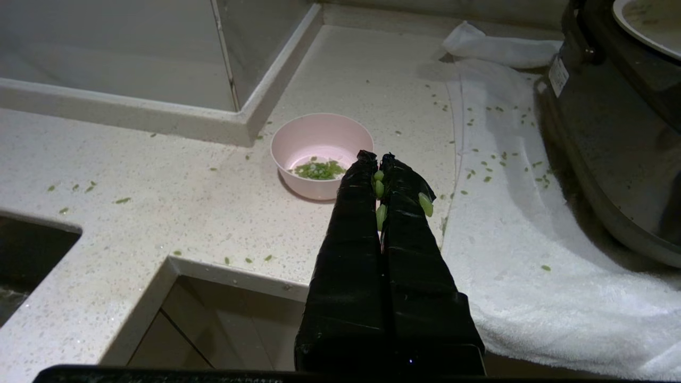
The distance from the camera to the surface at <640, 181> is 301 mm.
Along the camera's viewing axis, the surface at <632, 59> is 314 mm out.
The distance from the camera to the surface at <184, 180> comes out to 412 mm.
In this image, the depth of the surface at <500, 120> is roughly 504 mm.
